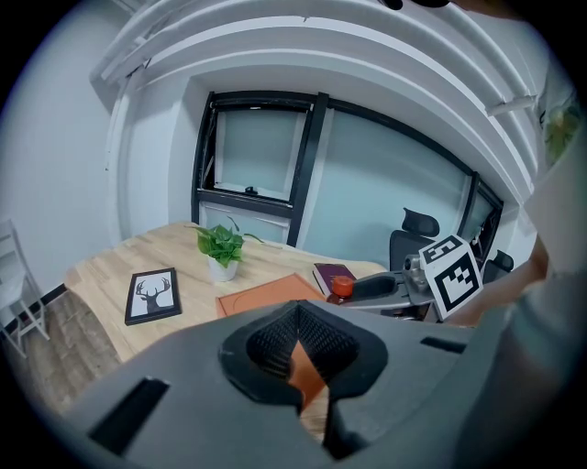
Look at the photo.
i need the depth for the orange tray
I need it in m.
About 0.302 m.
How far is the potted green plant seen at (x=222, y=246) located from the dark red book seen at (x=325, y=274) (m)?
About 0.378 m.
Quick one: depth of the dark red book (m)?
About 0.514 m.
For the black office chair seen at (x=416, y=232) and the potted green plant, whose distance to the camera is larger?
The black office chair.
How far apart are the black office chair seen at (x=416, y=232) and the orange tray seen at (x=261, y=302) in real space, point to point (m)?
About 1.046 m.
